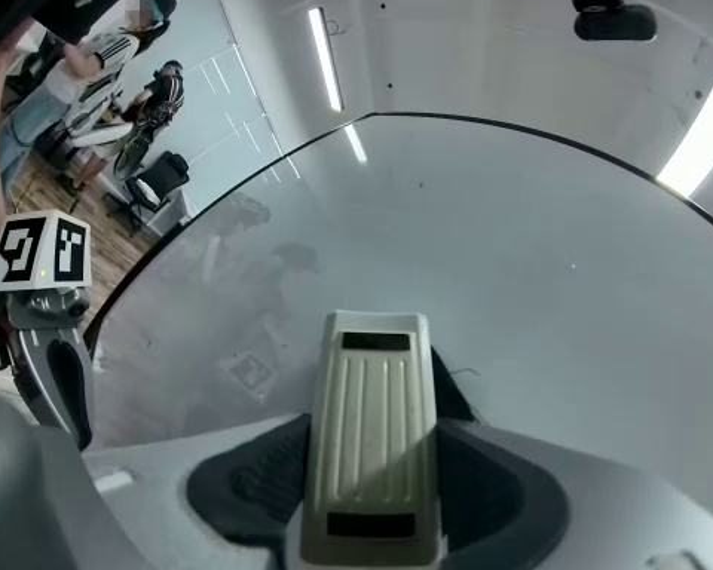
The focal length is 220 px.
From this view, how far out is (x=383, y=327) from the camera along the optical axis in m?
0.105

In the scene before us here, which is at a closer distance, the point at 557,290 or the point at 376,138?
the point at 557,290

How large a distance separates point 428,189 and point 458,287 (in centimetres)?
14.8

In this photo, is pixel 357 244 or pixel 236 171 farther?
pixel 236 171

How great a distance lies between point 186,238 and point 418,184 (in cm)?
46.2

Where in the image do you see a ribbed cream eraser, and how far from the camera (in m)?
(370,420), 0.082 m

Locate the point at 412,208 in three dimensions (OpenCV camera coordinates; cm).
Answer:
(5.8, -8.2, 22.9)

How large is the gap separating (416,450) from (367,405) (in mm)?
27

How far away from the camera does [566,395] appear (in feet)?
0.289

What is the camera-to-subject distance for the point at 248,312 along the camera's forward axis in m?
0.207

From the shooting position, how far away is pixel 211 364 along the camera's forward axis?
0.181m

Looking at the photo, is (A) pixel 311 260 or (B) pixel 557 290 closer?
(B) pixel 557 290

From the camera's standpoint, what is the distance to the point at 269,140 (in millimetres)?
3369

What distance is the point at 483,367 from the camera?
115 mm

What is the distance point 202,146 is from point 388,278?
4166 mm

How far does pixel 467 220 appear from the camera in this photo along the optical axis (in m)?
0.196

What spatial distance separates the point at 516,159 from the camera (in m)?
0.253

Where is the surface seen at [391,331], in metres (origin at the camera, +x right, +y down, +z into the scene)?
(0.016, 0.022, 0.104)
